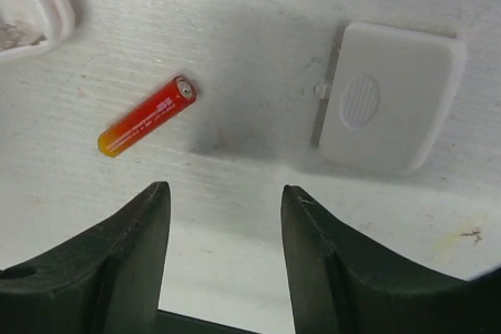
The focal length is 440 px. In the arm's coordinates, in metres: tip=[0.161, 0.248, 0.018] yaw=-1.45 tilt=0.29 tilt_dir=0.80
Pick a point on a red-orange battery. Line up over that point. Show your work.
Red-orange battery: at (174, 97)
Spot straight below the gripper: (233, 159)
Error right in the picture ≈ -0.019 m
Error up in the picture ≈ 0.028 m
Picture right, in the arm's axes = (cos(yaw), sin(yaw)) = (cos(-1.45), sin(-1.45)) = (0.121, -0.993)
Picture up, in the arm's axes = (-sin(yaw), cos(yaw)) = (0.993, 0.121)
Move = error right × picture right + error up × picture up = -0.019 × (0.121, -0.993) + 0.028 × (0.993, 0.121) = (0.026, 0.022) m
Goal = tip + move = (0.161, 0.248) + (0.026, 0.022) = (0.187, 0.270) m
Distance to move = √(0.026² + 0.022²) = 0.034 m
Lined up already (within 0.02 m)? 0.034 ≥ 0.02, so no
